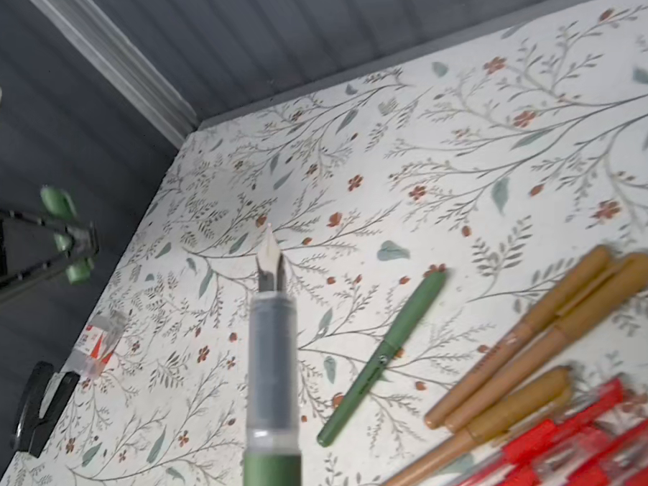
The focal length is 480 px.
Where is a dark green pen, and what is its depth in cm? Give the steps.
Pixel: (432, 283)
Edges: (319, 443), (442, 270)
Apparent span = √((442 − 319)² + (443 − 270)²) = 212 px
Physical span ≈ 14.1 cm
Distance = focal length × physical span ÷ apparent span = 480 × 14.1 ÷ 212 = 31.9 cm
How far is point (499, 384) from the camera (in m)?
0.271
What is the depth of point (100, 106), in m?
0.738
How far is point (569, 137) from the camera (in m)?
0.331
